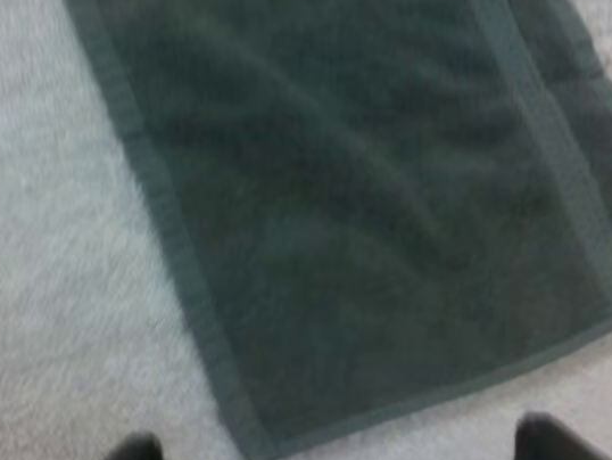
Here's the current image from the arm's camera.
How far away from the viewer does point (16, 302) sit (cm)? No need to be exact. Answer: ~29 centimeters.
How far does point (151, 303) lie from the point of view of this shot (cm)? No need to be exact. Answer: ~30 centimeters.
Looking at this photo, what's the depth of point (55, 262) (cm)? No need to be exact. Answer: ~30 centimeters.
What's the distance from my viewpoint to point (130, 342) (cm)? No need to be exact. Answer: ~29 centimeters.
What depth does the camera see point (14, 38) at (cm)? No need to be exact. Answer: ~30 centimeters.
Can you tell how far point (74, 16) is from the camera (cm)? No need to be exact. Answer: ~33 centimeters.
